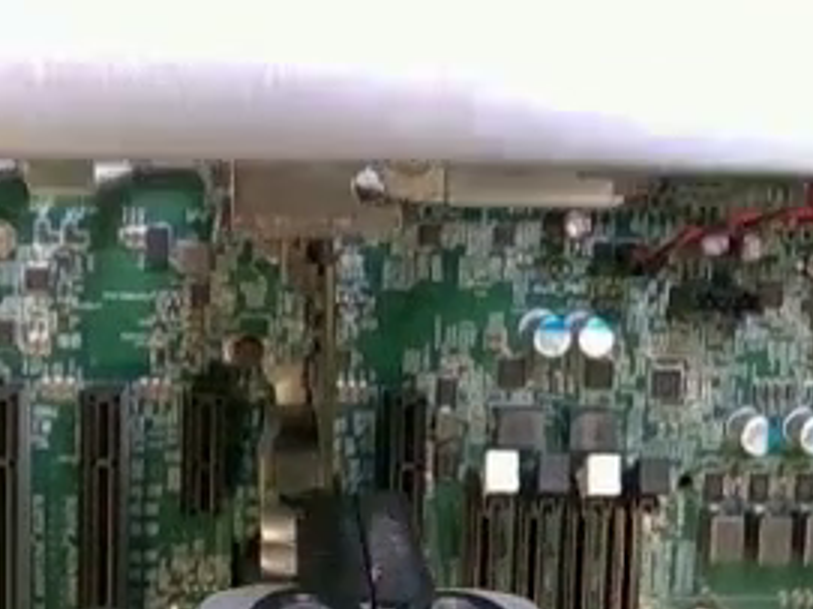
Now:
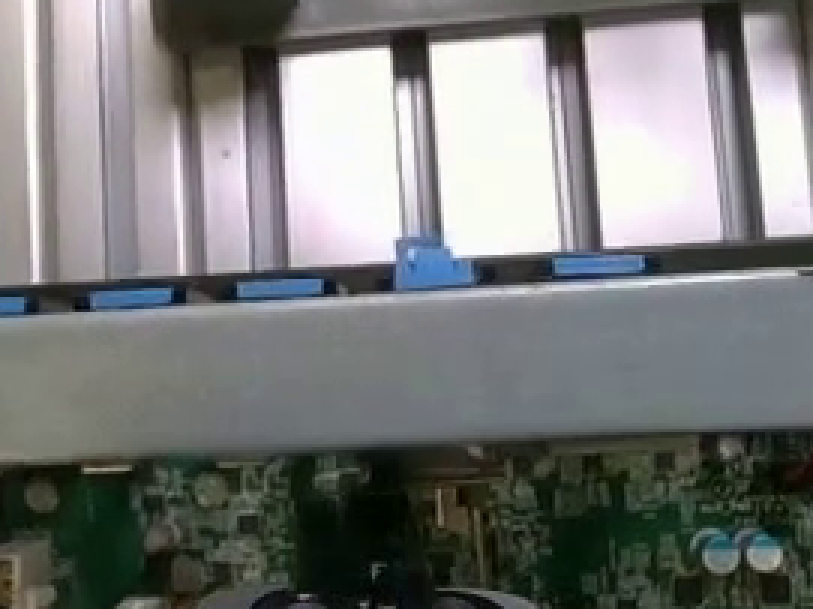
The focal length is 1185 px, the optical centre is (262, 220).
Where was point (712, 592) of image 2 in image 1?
[536, 375]
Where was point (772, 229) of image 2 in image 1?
out of view
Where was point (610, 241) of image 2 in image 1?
out of view
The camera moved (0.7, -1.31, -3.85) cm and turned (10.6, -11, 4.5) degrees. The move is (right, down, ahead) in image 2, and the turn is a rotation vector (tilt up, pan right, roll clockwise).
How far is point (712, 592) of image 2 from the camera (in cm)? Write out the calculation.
Match in image 1: (536, 375)
Lens distortion: small
Corrected for the turn = (536, 375) rotated by (-10.6, 11, -4.5) degrees = (831, 591)
Shift in x = 831 - 712 = 119 px
Pixels from centre = 831 - 262 = 569 px
Depth = (focal length · move right - pixels from centre · move ahead) / shift = (1185 · 0.7 - 569 · (-3.85)) / 119 = (829.5 - (-2190.65)) / 119 = 3020.15 / 119 = 25.4 cm
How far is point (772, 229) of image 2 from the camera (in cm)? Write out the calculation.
Match in image 1: out of view, so can't triangulate
Estimated depth ≈ 29.0 cm
